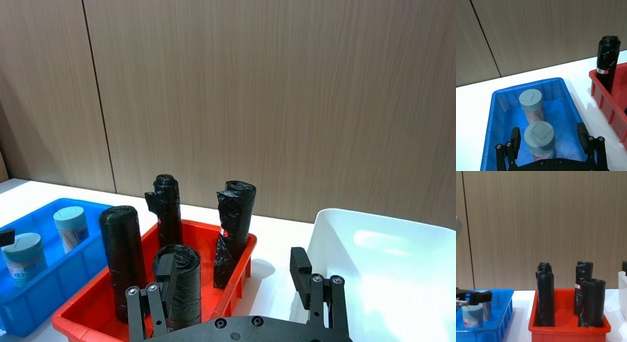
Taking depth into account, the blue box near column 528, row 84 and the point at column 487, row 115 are 147 mm apart.
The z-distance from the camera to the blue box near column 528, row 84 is 342 mm.
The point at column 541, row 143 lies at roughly 207 mm from the camera.
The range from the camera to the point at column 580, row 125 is 168 mm.
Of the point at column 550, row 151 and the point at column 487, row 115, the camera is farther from the point at column 487, row 115.
